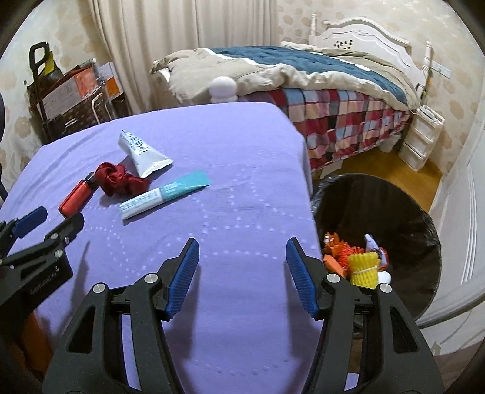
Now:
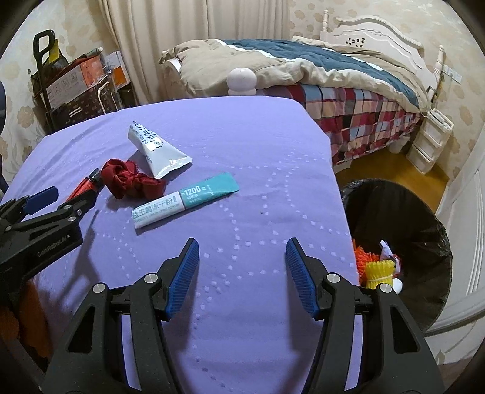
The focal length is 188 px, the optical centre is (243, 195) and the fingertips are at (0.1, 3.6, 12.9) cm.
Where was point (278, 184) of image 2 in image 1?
[245, 178]
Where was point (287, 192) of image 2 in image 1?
[252, 185]
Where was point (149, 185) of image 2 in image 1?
[135, 182]
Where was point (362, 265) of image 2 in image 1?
[346, 258]
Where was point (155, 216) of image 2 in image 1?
[139, 208]
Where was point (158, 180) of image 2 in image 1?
[142, 178]
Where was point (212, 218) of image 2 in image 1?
[186, 209]
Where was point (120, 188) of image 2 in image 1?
[111, 187]
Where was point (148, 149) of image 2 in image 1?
[135, 153]
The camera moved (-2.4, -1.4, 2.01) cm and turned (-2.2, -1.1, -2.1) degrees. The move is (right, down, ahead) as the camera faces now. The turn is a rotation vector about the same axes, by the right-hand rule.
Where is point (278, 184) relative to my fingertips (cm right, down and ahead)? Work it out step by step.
Match in image 1: (245, 178)
Lens distortion: small
Without the rotation = (245, 178) rotated by (2.2, 1.1, 2.1) degrees = (249, 171)
Shift in x = 249 - 278 = -29 px
Pixels from centre = 249 - 243 = 6 px
Depth = (focal length × move right - pixels from centre × move ahead) / shift = (188 × (-2.4) - 6 × 2.01) / (-29) = (-451.2 - 12.06) / (-29) = -463.26 / (-29) = 16.0 cm
Right of the camera = (x - centre x) × depth / focal length = (278 - 243) × 16.0 / 188 = 3.0 cm
Down from the camera = (y - centre y) × depth / focal length = (184 - 195) × 16.0 / 188 = -0.9 cm
From the fingertips = (right, down, depth) - fingertips = (3.0, -0.9, 16.0) - (0.1, 3.6, 12.9) = (2.9, -4.5, 3.1) cm
Between the fingers? no
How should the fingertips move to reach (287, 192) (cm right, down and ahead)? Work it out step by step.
Match in image 1: (252, 185)
Lens distortion: small
Without the rotation = (252, 185) rotated by (2.2, 1.1, 2.1) degrees = (256, 178)
Shift in x = 256 - 287 = -31 px
Pixels from centre = 256 - 243 = 13 px
Depth = (focal length × move right - pixels from centre × move ahead) / shift = (188 × (-2.4) - 13 × 2.01) / (-31) = (-451.2 - 26.13) / (-31) = -477.33 / (-31) = 15.4 cm
Right of the camera = (x - centre x) × depth / focal length = (287 - 243) × 15.4 / 188 = 3.6 cm
Down from the camera = (y - centre y) × depth / focal length = (192 - 195) × 15.4 / 188 = -0.2 cm
From the fingertips = (right, down, depth) - fingertips = (3.6, -0.2, 15.4) - (0.1, 3.6, 12.9) = (3.5, -3.8, 2.5) cm
Between the fingers? no
